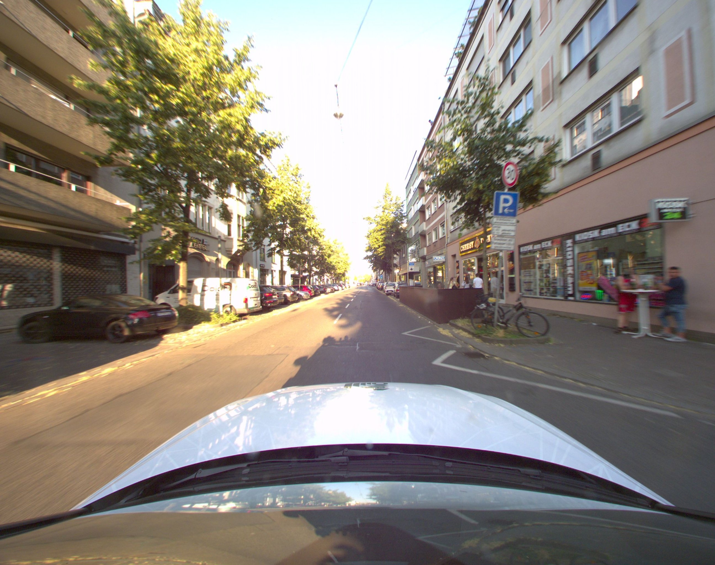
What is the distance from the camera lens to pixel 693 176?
5.67 metres

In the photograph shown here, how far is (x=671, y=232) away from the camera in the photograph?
6.12m

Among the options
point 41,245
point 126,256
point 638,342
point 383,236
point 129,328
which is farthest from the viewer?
point 383,236

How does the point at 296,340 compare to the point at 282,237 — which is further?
the point at 282,237

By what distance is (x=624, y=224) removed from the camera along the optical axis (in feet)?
23.6

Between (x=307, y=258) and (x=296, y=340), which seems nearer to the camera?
(x=296, y=340)

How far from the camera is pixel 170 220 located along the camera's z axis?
9.21 m

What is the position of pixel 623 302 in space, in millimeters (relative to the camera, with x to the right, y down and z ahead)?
(6609, 532, 6779)

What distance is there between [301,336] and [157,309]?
449 cm

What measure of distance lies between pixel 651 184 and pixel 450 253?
1519cm

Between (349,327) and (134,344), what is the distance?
5.98m

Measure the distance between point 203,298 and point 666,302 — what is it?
15.4m

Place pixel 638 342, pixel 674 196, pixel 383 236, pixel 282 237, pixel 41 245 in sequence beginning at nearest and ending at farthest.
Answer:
pixel 638 342, pixel 674 196, pixel 41 245, pixel 282 237, pixel 383 236

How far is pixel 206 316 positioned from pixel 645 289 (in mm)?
13228

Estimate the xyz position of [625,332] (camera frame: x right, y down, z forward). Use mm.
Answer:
(6465, 1240, 6567)

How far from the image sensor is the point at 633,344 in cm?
551

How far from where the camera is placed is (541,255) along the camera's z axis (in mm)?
10605

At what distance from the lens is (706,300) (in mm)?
5526

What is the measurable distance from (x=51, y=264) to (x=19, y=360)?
7.04 m

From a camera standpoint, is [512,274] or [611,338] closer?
[611,338]

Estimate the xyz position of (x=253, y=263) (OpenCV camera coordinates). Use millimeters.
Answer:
(-11943, -1937, 29251)

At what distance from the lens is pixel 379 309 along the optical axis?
47.2 feet

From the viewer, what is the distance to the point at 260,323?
10724 mm
